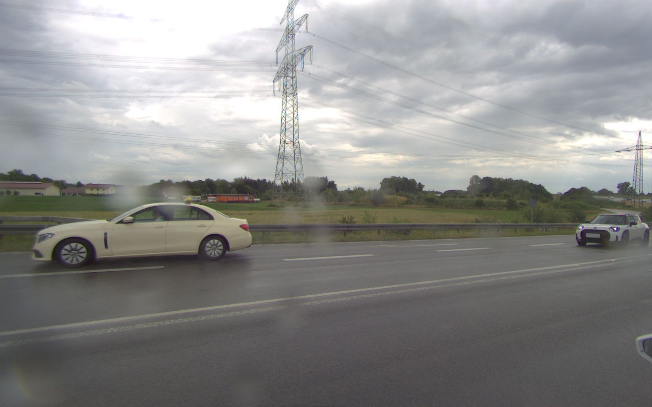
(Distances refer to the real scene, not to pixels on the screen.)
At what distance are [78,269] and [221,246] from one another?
303 cm

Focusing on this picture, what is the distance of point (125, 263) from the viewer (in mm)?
7684

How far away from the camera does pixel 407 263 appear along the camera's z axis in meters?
8.65

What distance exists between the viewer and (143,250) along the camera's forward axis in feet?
25.9

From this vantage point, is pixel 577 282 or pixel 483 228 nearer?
pixel 577 282

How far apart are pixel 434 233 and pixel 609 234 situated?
7.76m

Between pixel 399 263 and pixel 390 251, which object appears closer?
pixel 399 263

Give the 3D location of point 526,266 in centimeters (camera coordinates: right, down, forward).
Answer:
(506, 148, 854)

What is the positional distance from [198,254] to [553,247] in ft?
43.0

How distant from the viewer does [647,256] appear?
1088cm

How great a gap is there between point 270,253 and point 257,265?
1.65ft

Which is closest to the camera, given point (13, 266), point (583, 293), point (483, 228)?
point (583, 293)

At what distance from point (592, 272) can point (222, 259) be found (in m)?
9.10

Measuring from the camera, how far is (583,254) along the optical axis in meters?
11.2

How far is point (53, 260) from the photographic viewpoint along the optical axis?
7.68 meters

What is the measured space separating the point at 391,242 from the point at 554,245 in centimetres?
676

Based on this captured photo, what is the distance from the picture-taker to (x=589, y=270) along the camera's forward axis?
8206 mm

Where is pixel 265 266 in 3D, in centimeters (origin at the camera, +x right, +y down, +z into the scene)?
(-182, 168, 959)

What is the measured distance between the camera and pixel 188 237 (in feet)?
27.6

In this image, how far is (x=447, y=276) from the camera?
7.14 metres

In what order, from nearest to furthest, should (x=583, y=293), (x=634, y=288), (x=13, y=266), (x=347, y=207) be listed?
(x=583, y=293)
(x=634, y=288)
(x=13, y=266)
(x=347, y=207)

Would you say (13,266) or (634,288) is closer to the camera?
(634,288)

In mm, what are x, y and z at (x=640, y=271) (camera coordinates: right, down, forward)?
(7591, 1538, 8127)
